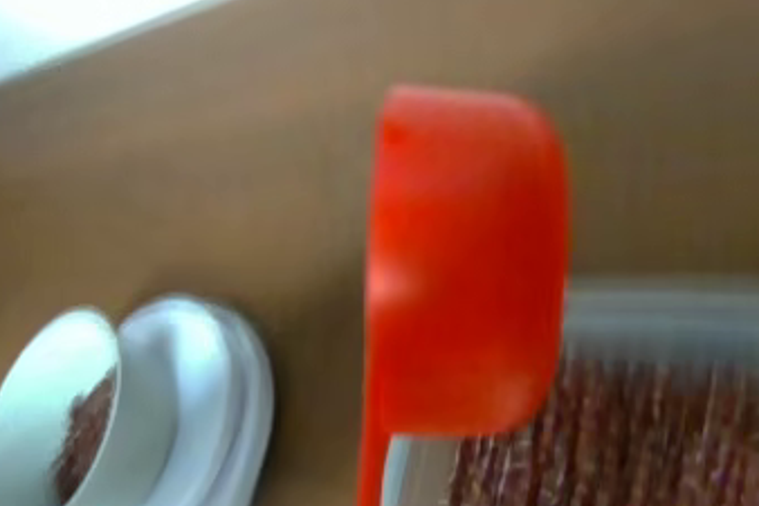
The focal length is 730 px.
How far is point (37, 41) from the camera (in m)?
0.774
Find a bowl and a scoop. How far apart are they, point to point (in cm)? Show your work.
Bowl: at (72, 354), depth ≈ 41.9 cm
Scoop: at (465, 266), depth ≈ 9.8 cm
Offset across the image ≈ 18.9 cm
Depth offset = 41.9 - 9.8 = 32.1 cm
Total distance = √(offset across the image² + depth offset²) = √(18.9² + 32.1²) = 37.3 cm
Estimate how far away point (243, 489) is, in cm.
36.9
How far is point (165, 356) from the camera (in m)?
0.406
